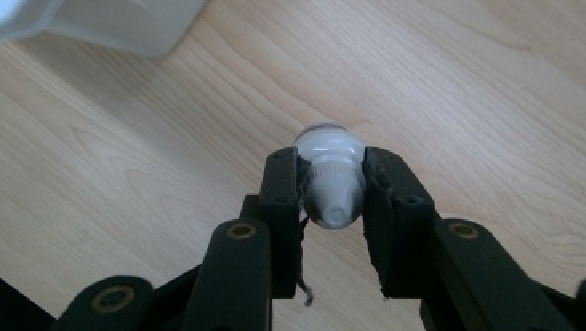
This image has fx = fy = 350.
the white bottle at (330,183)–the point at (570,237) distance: 219 mm
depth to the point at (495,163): 220 mm
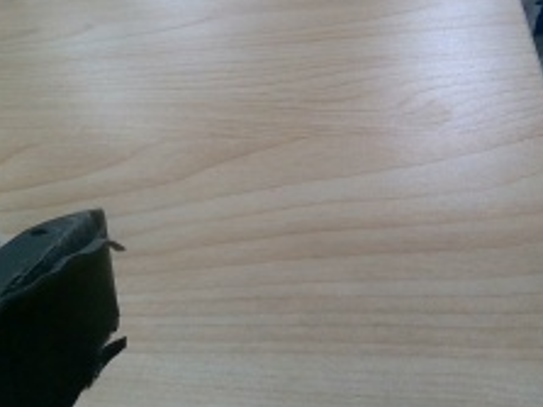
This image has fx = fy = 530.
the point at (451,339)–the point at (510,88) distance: 107 mm
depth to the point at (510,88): 187 mm
